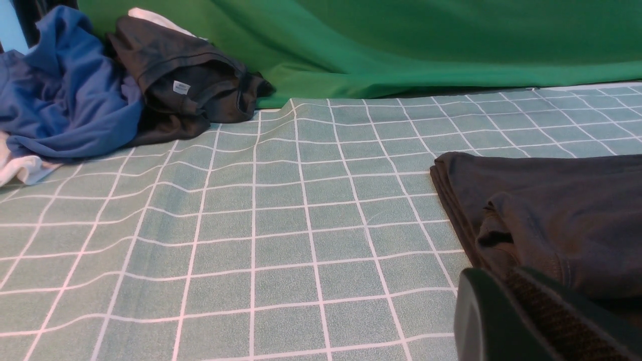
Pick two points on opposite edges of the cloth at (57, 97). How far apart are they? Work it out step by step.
Real size ≈ 13.8 cm
Endpoints: (26, 55), (101, 154)
Apparent size = √((101 − 26)² + (154 − 55)²) = 124 px
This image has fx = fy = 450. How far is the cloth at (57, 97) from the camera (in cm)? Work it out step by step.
Depth = focal length × real size / apparent size = 450 × 13.8 / 124 = 50.1 cm
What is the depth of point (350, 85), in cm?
60.3
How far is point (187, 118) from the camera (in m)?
0.533
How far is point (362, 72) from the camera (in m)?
0.616
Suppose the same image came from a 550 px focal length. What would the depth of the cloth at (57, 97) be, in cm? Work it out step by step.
Depth = focal length × real size / apparent size = 550 × 13.8 / 124 = 61.2 cm
